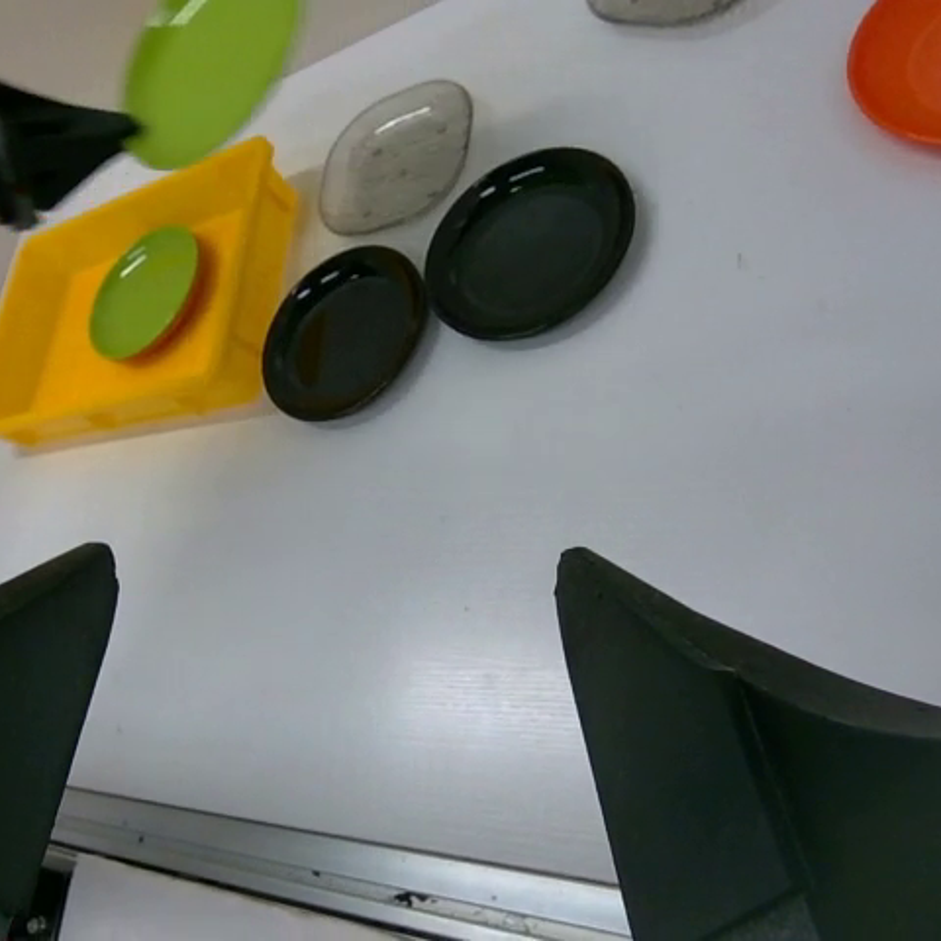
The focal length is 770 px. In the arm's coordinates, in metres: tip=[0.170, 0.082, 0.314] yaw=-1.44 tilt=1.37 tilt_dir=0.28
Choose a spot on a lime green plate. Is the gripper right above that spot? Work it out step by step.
Lime green plate: at (208, 59)
Going straight down, the gripper lands at: (707, 727)
Gap right in the image ≈ -0.159 m
Gap up in the image ≈ 0.356 m
Image right, in the arm's axes = (cos(yaw), sin(yaw)) = (cos(-1.44), sin(-1.44)) = (0.130, -0.991)
Image up, in the arm's axes = (-sin(yaw), cos(yaw)) = (0.991, 0.130)
Move = gap right × image right + gap up × image up = -0.159 × (0.130, -0.991) + 0.356 × (0.991, 0.130) = (0.332, 0.204) m
Target = tip + move = (0.170, 0.082) + (0.332, 0.204) = (0.502, 0.286) m
Length of the move = √(0.332² + 0.204²) = 0.390 m
Lined up (within 0.02 m)? 0.390 ≥ 0.02, so no
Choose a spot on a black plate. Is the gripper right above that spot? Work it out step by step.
Black plate: at (530, 244)
Going straight down, the gripper lands at: (707, 727)
Gap right in the image ≈ -0.058 m
Gap up in the image ≈ 0.321 m
Image right, in the arm's axes = (cos(yaw), sin(yaw)) = (cos(-1.44), sin(-1.44)) = (0.130, -0.991)
Image up, in the arm's axes = (-sin(yaw), cos(yaw)) = (0.991, 0.130)
Move = gap right × image right + gap up × image up = -0.058 × (0.130, -0.991) + 0.321 × (0.991, 0.130) = (0.311, 0.099) m
Target = tip + move = (0.170, 0.082) + (0.311, 0.099) = (0.481, 0.181) m
Length of the move = √(0.311² + 0.099²) = 0.326 m
Lined up (within 0.02 m)? 0.326 ≥ 0.02, so no
